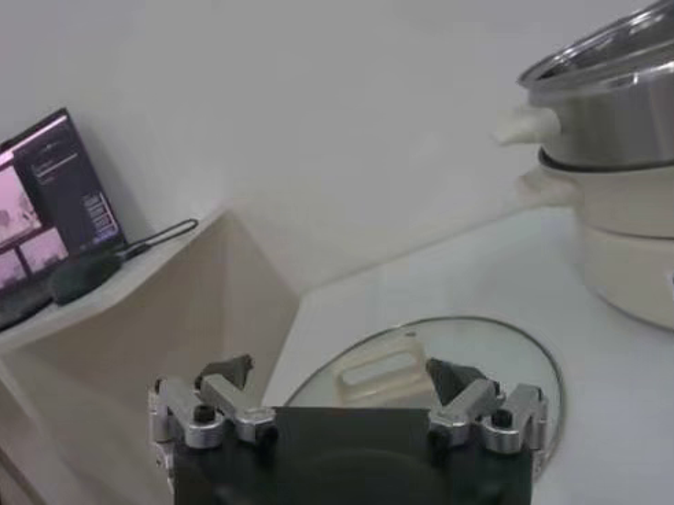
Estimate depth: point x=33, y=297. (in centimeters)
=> It's 64.9 centimeters away.
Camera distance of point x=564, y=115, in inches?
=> It's about 13.5 inches away.
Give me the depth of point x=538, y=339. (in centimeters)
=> About 43.6 centimeters.
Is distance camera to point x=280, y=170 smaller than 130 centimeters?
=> Yep
